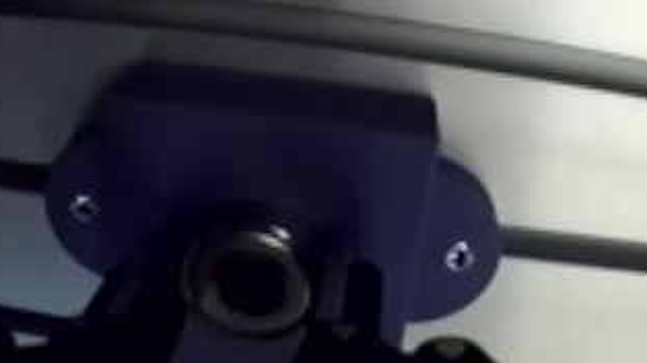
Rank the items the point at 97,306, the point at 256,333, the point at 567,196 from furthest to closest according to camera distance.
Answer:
the point at 567,196 > the point at 256,333 > the point at 97,306

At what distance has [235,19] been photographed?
190 millimetres

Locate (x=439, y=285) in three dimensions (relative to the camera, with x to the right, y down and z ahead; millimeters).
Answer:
(29, 26, 199)

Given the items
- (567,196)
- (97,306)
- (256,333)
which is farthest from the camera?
(567,196)

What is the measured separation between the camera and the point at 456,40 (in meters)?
0.188

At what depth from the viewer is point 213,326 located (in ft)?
0.590

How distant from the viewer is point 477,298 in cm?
20.0

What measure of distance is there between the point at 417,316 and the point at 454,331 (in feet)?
0.077

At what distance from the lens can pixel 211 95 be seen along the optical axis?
0.575ft

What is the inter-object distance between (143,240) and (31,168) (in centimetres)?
5.1

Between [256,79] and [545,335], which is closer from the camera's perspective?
[256,79]

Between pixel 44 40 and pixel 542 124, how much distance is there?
0.129 m

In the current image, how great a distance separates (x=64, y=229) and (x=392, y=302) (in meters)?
0.088

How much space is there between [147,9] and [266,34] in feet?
0.102

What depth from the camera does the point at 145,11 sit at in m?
0.191

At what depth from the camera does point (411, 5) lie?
18.1 centimetres

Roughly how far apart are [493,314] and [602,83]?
0.071 meters

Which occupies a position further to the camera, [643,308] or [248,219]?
[643,308]

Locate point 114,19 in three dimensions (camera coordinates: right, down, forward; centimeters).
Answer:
(-5.3, -4.0, 19.1)

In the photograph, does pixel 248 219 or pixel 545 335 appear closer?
pixel 248 219

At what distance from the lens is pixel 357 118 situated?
173 millimetres

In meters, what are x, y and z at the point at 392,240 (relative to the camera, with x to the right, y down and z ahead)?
(0.016, 0.013, 0.180)

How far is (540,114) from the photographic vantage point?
0.623 ft
